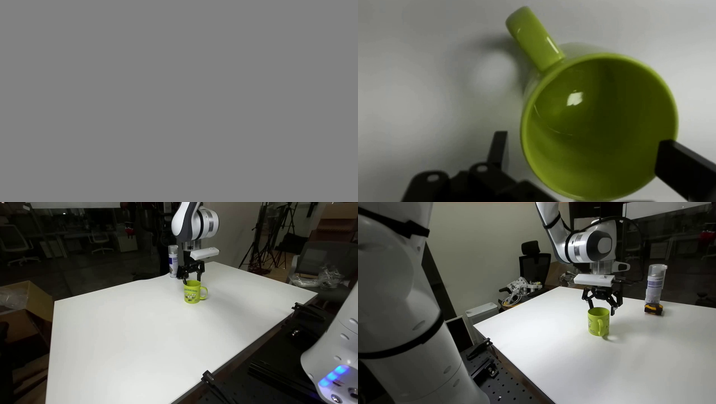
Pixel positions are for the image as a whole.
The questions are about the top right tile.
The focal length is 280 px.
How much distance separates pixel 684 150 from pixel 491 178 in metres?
0.093

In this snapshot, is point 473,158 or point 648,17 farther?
point 473,158

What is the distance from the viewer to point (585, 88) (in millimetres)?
228

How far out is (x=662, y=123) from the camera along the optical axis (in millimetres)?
168

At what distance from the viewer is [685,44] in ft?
0.755

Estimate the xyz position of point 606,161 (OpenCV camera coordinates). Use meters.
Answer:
(0.049, 0.043, 0.196)

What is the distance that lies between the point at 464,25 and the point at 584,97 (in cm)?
11.3

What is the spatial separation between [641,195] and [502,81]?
176mm

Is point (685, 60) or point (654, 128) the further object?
point (685, 60)

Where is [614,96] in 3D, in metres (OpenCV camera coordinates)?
(0.060, -0.003, 0.216)

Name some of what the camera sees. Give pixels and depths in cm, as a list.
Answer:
- curved side handle (534, 38): 16.0 cm

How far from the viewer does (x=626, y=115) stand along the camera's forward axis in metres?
0.204

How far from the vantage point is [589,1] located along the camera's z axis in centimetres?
21.9

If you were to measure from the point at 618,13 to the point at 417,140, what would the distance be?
0.670 feet

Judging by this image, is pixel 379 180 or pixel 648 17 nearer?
pixel 648 17

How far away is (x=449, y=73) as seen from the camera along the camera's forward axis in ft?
0.763

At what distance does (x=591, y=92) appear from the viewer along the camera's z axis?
0.228 metres

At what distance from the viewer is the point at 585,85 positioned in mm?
227
